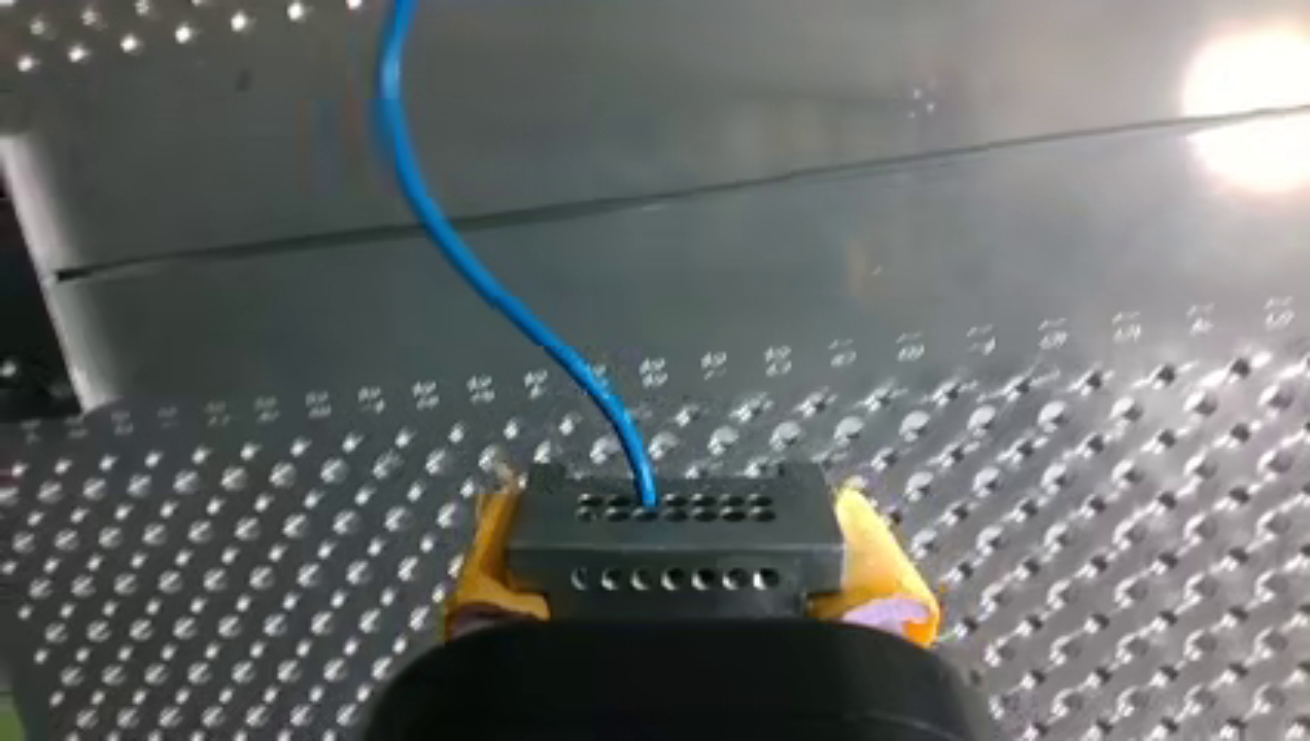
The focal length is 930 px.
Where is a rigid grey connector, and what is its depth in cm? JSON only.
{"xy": [675, 523], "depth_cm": 11.3}
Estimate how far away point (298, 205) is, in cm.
30.3
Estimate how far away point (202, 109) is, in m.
0.299
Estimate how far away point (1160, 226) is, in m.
0.259
